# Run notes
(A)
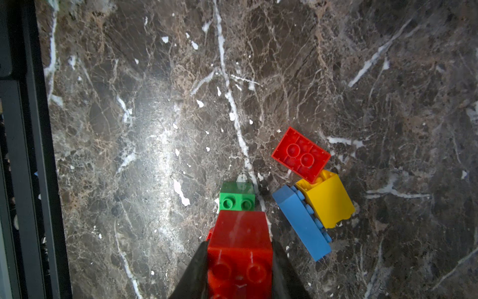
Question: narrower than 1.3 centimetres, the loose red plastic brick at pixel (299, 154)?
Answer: nope

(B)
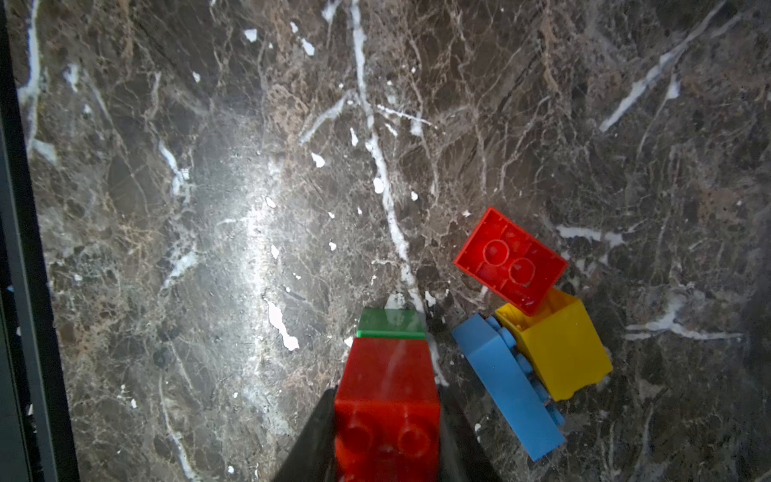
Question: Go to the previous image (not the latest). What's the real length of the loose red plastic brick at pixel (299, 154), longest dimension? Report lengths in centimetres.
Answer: about 4.7 centimetres

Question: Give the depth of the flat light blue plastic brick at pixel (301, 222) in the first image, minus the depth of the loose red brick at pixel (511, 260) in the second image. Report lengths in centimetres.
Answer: 2.0 centimetres

